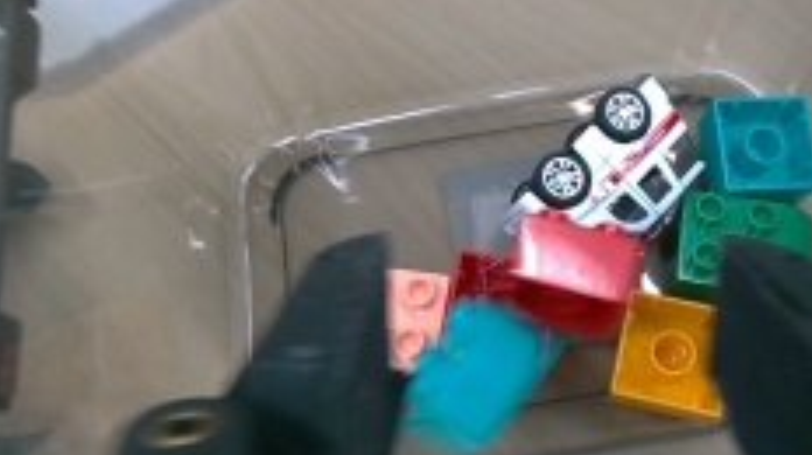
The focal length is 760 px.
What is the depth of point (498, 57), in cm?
29.0
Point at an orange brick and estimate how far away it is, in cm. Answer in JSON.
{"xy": [666, 355], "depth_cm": 22.3}
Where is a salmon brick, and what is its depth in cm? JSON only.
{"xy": [418, 316], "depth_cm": 23.1}
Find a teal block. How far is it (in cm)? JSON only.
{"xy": [481, 379], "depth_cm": 21.5}
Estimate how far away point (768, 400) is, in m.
0.084
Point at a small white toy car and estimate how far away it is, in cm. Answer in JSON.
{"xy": [614, 173], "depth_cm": 22.5}
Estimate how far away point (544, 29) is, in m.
0.294
